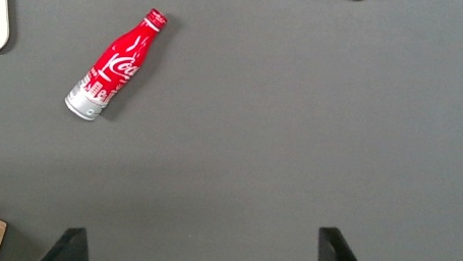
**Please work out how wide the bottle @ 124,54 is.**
To grasp the bottle @ 124,54, the gripper must open about 4.9 cm.

